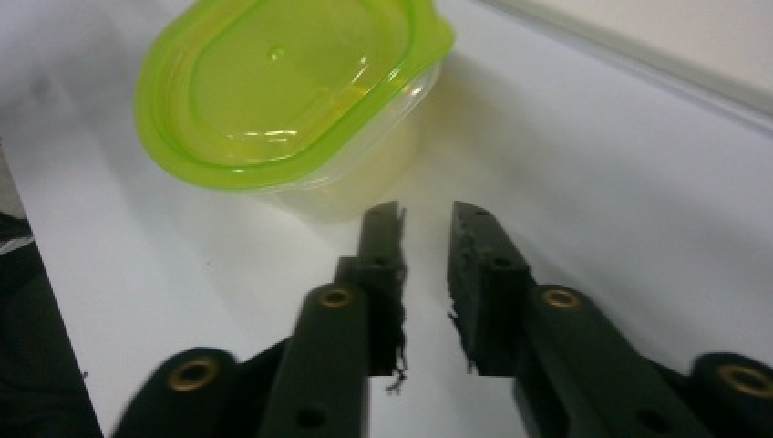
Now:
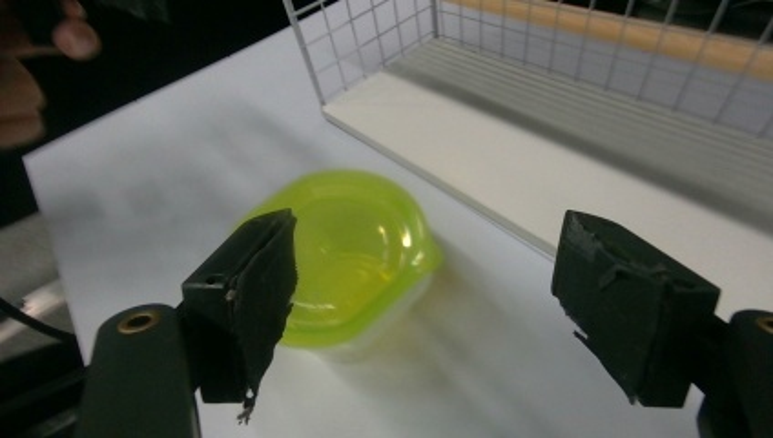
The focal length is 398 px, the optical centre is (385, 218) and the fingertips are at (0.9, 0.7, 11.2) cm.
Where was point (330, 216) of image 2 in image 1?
[290, 11]
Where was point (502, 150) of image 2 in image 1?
out of view
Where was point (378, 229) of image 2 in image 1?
[354, 29]
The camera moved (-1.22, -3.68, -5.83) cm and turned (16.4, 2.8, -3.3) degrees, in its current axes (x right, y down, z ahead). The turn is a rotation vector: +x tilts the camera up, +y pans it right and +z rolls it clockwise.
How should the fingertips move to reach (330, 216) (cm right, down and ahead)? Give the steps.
In image 1: (290, 11)
Lens distortion: small
Corrected for the turn = (290, 11) rotated by (-16.4, -2.8, 3.3) degrees = (288, 134)
Disparity in y = 134 - 216 = -82 px
Pixels from centre = 134 - 218 = -84 px
Depth = (focal length * move down - pixels from centre * move ahead) / disparity = (398 * (-3.68) - (-84) * (-5.83)) / (-82) = (-1464.64 - 489.72) / (-82) = -1954.36 / (-82) = 23.8 cm
Right of the camera = (x - centre x) * depth / focal length = (330 - 385) * 23.8 / 398 = -3.3 cm
Down from the camera = (y - centre y) * depth / focal length = (216 - 218) * 23.8 / 398 = -0.1 cm
From the fingertips = (right, down, depth) - fingertips = (-3.3, -0.1, 23.8) - (0.9, 0.7, 11.2) = (-4.2, -0.8, 12.6) cm
Is that point where the fingertips would close? no
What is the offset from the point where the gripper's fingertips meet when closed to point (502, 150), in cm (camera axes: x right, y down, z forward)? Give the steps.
In image 1: out of view, so can't triangulate
Estimated depth: about 28.8 cm
Right of the camera = (x - centre x) * depth / focal length = (502 - 385) * 28.8 / 398 = 8.5 cm
Down from the camera = (y - centre y) * depth / focal length = (150 - 218) * 28.8 / 398 = -4.9 cm
From the fingertips = (right, down, depth) - fingertips = (8.5, -4.9, 28.8) - (0.9, 0.7, 11.2) = (7.6, -5.6, 17.6) cm
Is that point where the fingertips would close? no
